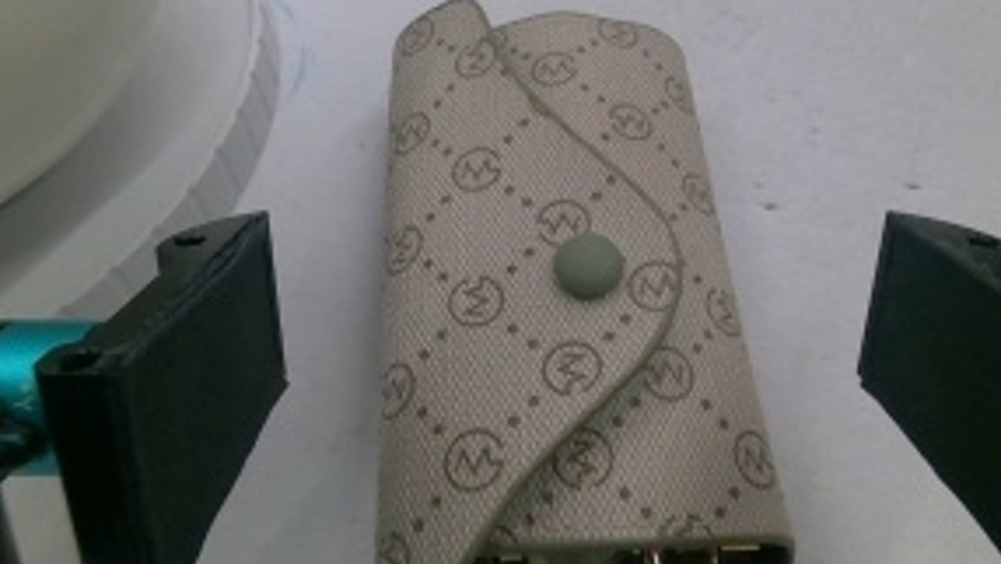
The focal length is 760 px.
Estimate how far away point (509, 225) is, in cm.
12.0
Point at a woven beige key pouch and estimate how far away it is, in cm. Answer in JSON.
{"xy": [579, 471], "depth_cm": 10.4}
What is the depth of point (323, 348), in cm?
14.1
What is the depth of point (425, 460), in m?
0.10
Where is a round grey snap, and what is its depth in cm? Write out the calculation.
Position in the image: (589, 257)
Endpoints: (565, 289), (612, 241)
Apparent size = sqrt((612 - 565)^2 + (289 - 241)^2) = 67 px
Physical size ≈ 1.0 cm
Depth = focal length * physical size / apparent size = 760 * 1.0 / 67 = 11.3 cm
